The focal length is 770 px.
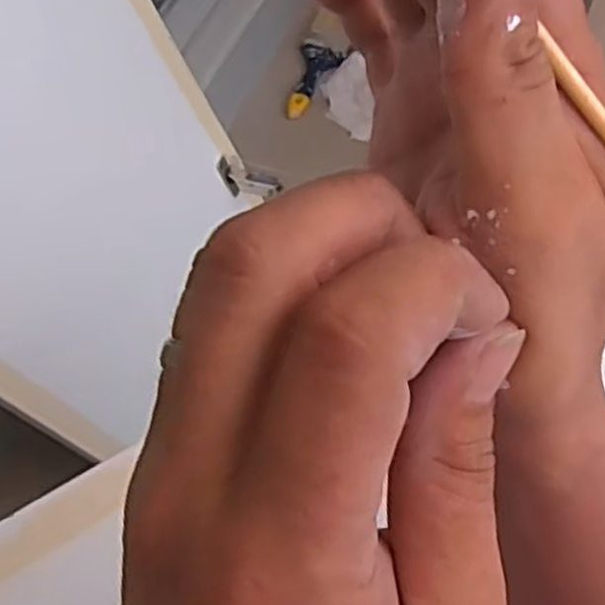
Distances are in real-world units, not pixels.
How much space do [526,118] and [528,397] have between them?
0.060 meters

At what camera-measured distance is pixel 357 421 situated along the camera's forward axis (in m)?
0.123

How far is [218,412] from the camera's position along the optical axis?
0.137 meters

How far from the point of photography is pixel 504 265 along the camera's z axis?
0.150 metres

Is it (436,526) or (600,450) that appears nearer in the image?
(436,526)

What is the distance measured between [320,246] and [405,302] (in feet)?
0.073

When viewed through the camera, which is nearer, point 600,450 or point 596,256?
point 596,256

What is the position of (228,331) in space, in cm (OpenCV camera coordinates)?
(-1.1, 0.5, 13.6)

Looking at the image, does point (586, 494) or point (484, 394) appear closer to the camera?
point (484, 394)

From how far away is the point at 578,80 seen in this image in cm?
15.5

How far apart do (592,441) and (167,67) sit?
0.723m

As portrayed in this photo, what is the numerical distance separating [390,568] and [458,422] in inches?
1.27

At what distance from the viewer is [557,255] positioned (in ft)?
0.479

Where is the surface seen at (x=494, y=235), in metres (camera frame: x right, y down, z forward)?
(0.038, -0.013, 0.149)

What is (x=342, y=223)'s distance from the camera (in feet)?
0.473

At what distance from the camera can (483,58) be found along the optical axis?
14.0 centimetres

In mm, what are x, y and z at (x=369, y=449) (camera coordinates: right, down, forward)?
(11, 23, 126)

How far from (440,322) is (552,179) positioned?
0.039m

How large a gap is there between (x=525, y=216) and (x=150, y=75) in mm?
721

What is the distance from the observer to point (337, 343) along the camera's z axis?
0.405ft

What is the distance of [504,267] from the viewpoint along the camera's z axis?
0.150m

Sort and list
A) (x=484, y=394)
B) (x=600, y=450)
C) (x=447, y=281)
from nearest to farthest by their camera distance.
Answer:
(x=447, y=281), (x=484, y=394), (x=600, y=450)

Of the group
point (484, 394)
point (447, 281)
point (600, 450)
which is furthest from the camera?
point (600, 450)
